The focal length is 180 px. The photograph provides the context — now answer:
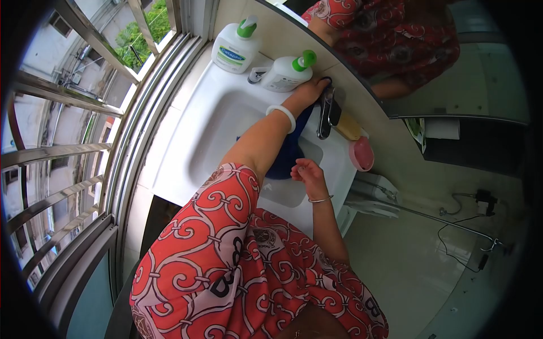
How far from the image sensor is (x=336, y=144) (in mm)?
580

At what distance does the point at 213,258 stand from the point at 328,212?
0.35 m

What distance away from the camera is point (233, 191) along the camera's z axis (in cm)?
22.1

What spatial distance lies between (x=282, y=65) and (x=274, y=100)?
146 millimetres

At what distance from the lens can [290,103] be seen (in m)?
0.37

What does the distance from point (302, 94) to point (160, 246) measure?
390 millimetres

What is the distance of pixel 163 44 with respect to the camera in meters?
0.35

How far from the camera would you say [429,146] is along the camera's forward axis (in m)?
0.30

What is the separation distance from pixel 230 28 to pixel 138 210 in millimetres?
549

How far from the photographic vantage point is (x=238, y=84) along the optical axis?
0.43 meters

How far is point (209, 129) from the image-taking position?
1.502 ft

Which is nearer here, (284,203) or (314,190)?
(314,190)

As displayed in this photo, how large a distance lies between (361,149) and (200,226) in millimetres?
550

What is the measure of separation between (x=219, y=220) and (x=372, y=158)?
23.80 inches

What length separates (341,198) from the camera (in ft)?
1.92

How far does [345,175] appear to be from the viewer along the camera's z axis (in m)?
0.58

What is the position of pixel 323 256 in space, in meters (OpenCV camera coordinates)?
(0.101, 0.168, 0.283)

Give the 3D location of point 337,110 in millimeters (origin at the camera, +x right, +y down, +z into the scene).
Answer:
(155, -127, 360)

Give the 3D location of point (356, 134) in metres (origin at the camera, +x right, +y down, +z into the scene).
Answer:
(0.298, -0.108, 0.533)
